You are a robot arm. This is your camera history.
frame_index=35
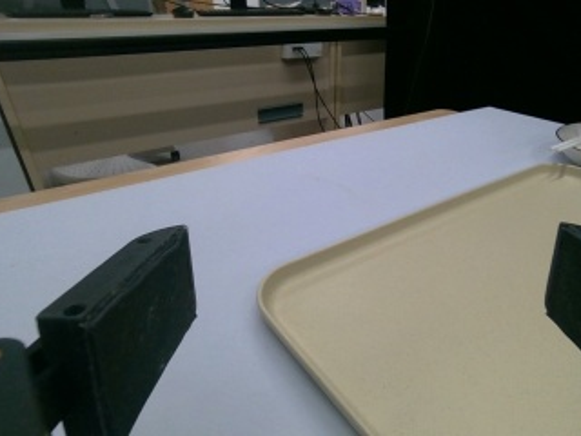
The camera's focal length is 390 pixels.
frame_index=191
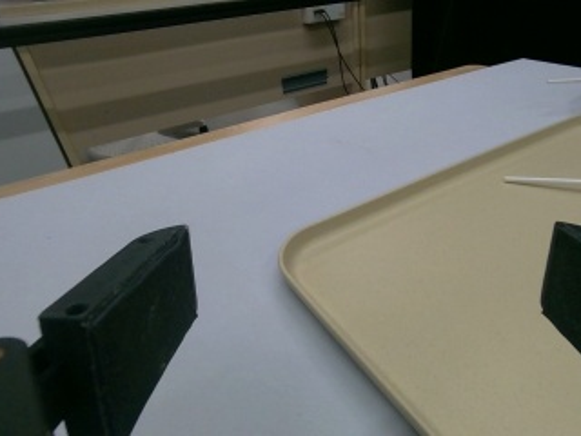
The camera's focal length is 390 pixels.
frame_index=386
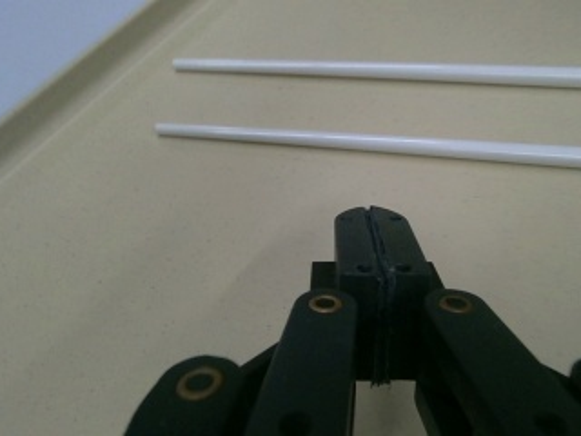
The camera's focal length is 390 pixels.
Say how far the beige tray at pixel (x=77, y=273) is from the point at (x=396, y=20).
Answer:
~15.8 cm
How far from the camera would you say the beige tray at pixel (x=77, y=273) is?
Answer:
Maybe 13.5 cm.
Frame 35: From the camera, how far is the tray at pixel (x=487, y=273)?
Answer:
Estimated at 25.9 cm.
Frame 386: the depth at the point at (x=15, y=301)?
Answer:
The depth is 13.4 cm.
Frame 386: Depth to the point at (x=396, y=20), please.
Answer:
The depth is 16.5 cm.
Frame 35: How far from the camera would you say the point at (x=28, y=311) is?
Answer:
The camera is 25.1 cm from the point at (x=28, y=311).
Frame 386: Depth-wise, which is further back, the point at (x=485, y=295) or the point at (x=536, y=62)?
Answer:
The more distant is the point at (x=536, y=62).
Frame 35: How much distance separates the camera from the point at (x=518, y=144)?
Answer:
It's roughly 50.1 cm from the lens.
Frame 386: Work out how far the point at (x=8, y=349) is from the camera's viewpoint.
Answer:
Looks like 12.8 cm.
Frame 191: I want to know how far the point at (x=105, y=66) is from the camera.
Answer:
It's 121.7 cm away.
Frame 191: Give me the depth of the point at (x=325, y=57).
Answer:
Depth: 150.3 cm.
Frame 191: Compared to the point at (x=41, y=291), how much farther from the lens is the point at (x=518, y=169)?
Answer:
5.9 cm behind.
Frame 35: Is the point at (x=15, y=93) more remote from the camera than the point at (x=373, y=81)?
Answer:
no
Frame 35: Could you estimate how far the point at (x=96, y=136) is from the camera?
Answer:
About 128.4 cm.
